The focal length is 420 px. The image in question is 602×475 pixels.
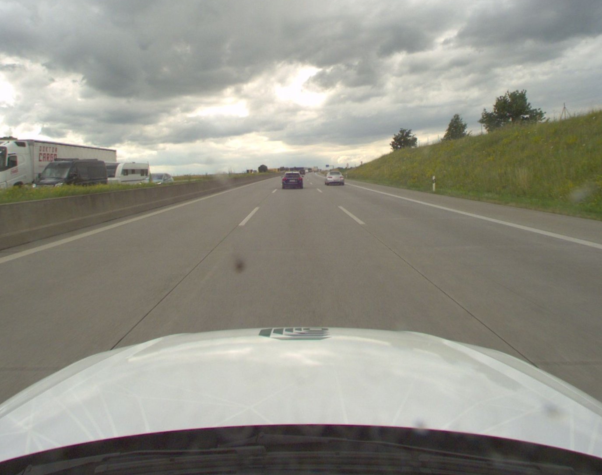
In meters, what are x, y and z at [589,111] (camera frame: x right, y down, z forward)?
(20.56, -8.91, 29.92)

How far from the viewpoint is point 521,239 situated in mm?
9124

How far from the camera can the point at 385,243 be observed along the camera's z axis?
8.90 m

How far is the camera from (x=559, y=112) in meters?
33.5

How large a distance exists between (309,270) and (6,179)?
28.3m

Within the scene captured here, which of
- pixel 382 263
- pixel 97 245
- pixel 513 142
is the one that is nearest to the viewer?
pixel 382 263

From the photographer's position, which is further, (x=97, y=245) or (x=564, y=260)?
(x=97, y=245)

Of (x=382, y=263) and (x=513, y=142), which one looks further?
(x=513, y=142)

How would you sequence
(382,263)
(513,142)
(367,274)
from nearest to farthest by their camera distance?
1. (367,274)
2. (382,263)
3. (513,142)

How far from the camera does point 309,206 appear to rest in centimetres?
1809

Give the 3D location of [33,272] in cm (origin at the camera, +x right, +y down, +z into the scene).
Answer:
(-422, 52, 672)

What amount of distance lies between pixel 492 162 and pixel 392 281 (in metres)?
28.6

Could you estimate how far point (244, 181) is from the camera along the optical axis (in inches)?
1936

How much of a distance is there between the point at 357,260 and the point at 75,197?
8659 mm

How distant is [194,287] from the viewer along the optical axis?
227 inches

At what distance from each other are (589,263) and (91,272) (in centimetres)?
777

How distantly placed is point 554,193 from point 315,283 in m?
19.1

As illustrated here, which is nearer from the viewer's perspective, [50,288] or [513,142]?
[50,288]

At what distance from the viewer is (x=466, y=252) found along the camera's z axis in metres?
7.99

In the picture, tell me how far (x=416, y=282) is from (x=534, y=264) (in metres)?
2.41

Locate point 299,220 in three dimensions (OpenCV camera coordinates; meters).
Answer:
(-0.06, -0.55, 13.18)

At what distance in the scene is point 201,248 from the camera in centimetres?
861

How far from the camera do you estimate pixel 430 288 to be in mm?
5668
